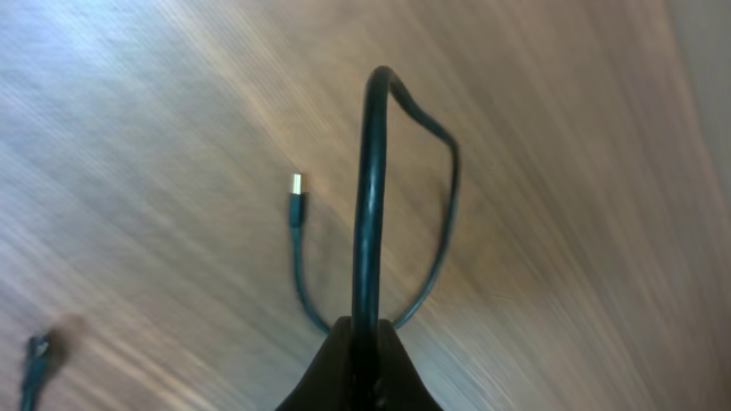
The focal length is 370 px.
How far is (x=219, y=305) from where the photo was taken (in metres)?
0.23

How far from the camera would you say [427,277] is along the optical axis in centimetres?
28.7

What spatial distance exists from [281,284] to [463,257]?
0.15m

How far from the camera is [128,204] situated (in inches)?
7.89

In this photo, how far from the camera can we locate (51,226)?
0.19 metres

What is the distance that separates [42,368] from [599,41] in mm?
471

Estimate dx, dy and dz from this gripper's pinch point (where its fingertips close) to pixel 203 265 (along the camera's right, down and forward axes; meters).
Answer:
(-0.096, 0.001, 0.125)

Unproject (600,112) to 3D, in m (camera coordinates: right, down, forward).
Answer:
(0.220, -0.089, 0.346)

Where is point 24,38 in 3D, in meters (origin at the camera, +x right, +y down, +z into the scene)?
(-0.163, -0.080, 0.175)

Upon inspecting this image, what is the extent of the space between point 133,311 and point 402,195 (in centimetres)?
18.3

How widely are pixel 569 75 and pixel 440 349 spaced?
262 millimetres

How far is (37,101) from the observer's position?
0.589 feet

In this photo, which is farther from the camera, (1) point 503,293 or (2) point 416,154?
(1) point 503,293

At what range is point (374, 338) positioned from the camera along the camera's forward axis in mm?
83

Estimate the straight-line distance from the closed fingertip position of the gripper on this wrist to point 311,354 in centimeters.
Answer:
17.8

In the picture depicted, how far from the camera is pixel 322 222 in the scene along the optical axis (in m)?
0.25

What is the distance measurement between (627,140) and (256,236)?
1.204 feet

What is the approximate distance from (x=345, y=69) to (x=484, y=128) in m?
0.12

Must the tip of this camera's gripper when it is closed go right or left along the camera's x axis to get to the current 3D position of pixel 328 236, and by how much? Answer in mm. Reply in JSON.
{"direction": "left", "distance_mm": 24}

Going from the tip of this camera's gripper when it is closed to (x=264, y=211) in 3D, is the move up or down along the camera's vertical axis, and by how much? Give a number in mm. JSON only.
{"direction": "up", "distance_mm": 31}

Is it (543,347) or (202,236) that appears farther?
(543,347)

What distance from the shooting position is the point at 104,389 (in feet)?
0.68

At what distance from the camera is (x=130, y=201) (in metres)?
0.20

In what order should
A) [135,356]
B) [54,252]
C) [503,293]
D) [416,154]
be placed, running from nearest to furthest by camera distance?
[54,252]
[135,356]
[416,154]
[503,293]

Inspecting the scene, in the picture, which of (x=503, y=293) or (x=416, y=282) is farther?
(x=503, y=293)

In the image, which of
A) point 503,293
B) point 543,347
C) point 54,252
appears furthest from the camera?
point 543,347

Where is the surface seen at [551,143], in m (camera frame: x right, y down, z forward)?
(0.163, -0.056, 0.324)
